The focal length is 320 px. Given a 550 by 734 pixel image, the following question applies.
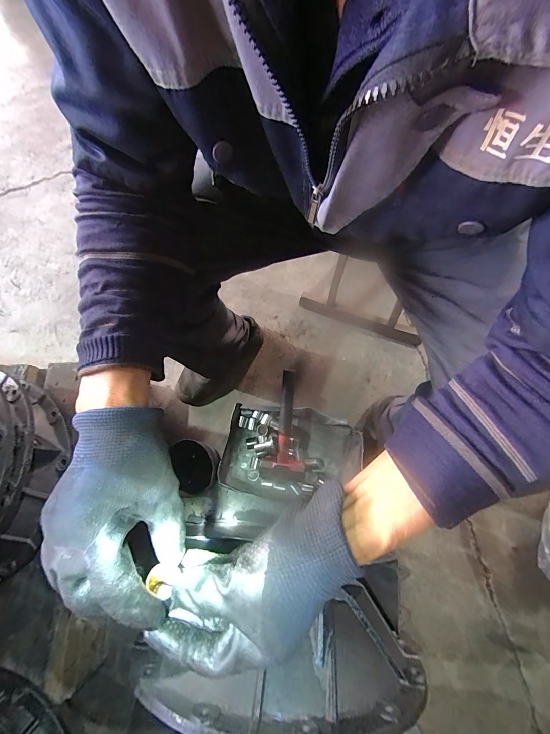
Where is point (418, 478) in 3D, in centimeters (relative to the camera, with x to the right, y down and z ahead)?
(10.1, 7.9, 22.4)

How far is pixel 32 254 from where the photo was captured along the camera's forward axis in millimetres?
916

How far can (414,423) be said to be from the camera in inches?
10.05

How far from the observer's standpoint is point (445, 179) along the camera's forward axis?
0.19 m

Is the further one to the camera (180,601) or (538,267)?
(180,601)

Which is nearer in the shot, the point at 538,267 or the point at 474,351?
the point at 538,267

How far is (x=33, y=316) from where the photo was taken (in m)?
0.87

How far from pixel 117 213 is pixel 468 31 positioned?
263 mm

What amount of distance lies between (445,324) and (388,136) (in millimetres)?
233

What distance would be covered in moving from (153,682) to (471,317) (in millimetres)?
519

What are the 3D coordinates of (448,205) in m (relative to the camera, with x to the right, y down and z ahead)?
(0.112, -0.104, 0.206)

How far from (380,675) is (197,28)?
61.6 cm

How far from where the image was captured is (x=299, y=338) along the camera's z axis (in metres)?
0.83

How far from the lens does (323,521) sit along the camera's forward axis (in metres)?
0.22

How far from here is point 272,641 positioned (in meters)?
0.21

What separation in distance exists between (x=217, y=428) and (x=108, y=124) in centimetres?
63.7

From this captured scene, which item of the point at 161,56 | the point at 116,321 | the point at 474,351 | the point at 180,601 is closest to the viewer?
the point at 161,56

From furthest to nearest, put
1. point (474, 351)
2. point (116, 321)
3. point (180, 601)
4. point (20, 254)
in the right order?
point (20, 254) > point (474, 351) > point (116, 321) > point (180, 601)

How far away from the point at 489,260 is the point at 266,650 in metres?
0.40

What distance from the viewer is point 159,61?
18.7cm

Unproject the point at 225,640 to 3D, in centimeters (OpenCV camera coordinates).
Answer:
(-3.5, 19.4, 22.6)

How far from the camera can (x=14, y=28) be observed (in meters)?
1.11

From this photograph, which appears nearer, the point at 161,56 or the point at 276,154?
the point at 161,56
